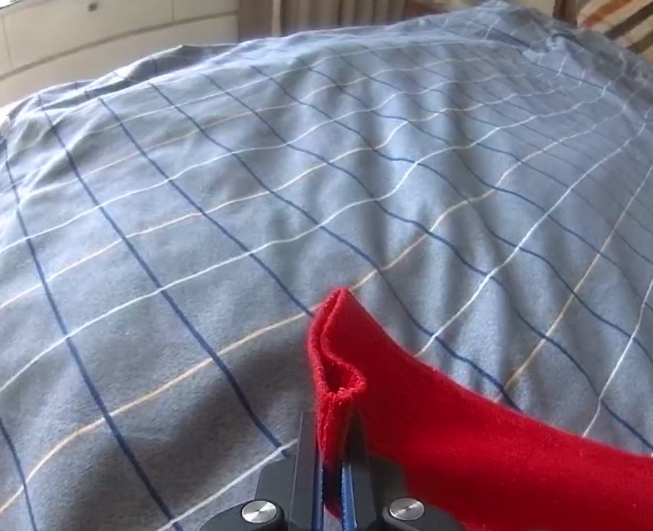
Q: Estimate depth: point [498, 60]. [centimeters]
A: 60.4 centimeters
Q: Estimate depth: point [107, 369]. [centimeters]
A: 16.2 centimeters
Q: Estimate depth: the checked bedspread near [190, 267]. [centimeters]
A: 21.5 centimeters
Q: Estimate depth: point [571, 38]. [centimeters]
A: 78.4 centimeters
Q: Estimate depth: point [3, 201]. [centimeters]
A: 25.9 centimeters
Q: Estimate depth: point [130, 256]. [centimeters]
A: 21.5 centimeters
